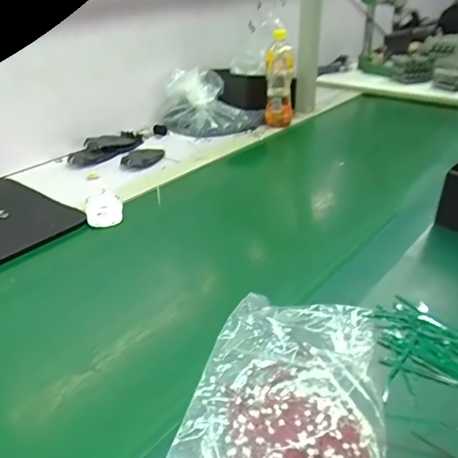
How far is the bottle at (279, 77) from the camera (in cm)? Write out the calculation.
Edges: (280, 28), (278, 127)
Physical size ≈ 23.2 cm
Size in the image = sqrt((280 - 278)^2 + (127 - 28)^2) = 99 px
Focal length ≈ 460 px
Depth = focal length * physical size / size in the image = 460 * 23.2 / 99 = 107.8 cm
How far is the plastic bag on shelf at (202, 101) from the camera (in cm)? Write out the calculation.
Edges: (162, 111), (264, 111)
Physical size ≈ 24.6 cm
Size in the image = 264 - 162 = 102 px
Depth = focal length * physical size / size in the image = 460 * 24.6 / 102 = 110.9 cm
